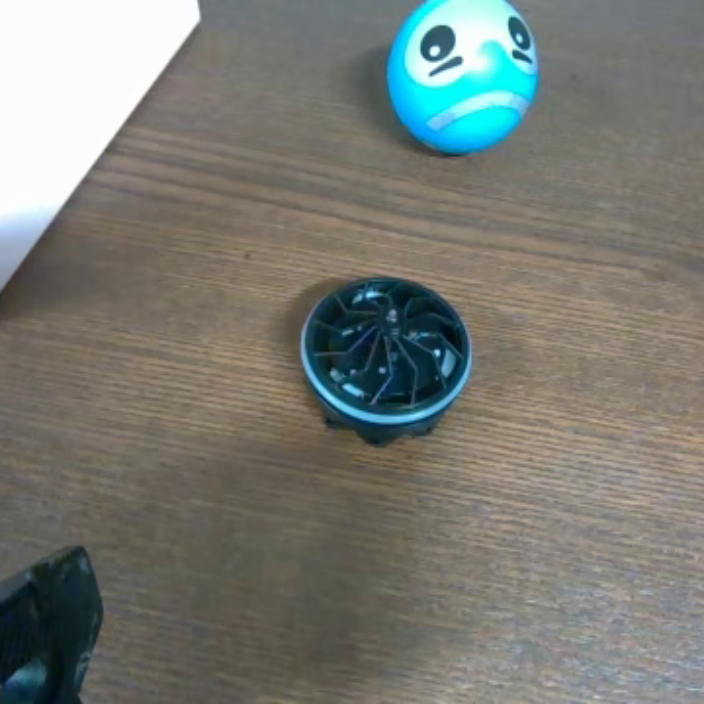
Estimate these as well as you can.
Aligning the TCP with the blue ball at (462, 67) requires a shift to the right.
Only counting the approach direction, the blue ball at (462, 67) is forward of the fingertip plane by 0.179 m.
